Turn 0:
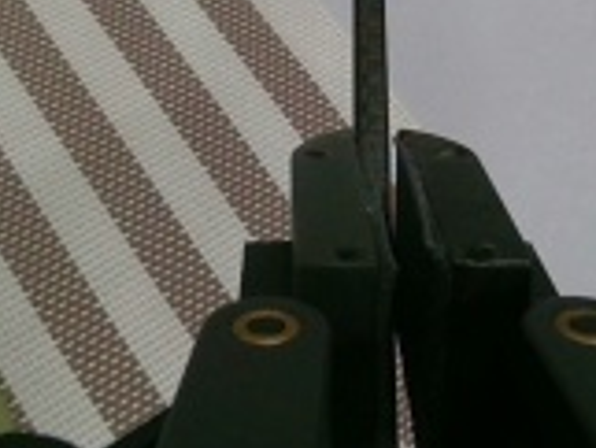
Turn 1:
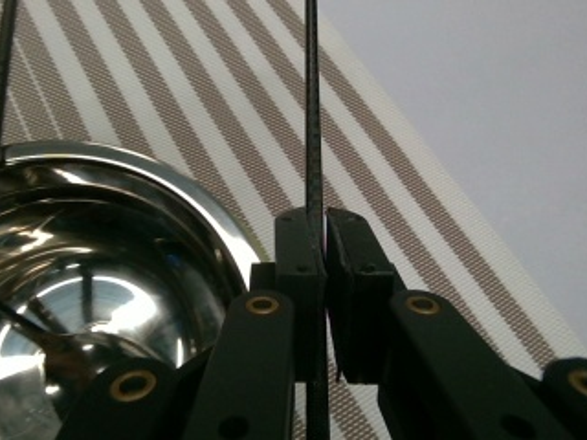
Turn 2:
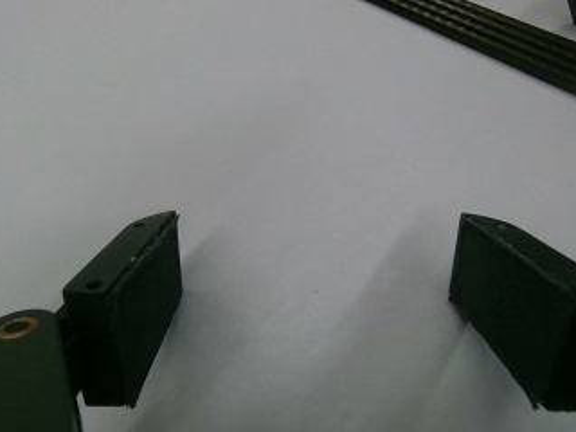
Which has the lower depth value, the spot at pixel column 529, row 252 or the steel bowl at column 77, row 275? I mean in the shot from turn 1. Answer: the steel bowl at column 77, row 275
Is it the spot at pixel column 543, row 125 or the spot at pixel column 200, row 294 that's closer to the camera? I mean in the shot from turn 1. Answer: the spot at pixel column 200, row 294
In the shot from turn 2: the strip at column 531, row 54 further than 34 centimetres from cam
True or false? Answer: false
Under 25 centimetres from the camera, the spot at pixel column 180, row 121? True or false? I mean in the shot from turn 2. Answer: true
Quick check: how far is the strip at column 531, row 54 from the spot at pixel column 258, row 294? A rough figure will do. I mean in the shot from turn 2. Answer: 13 centimetres
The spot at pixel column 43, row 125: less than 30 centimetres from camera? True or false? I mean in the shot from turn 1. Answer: true
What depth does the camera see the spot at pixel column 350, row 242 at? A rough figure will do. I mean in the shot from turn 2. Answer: 11 centimetres
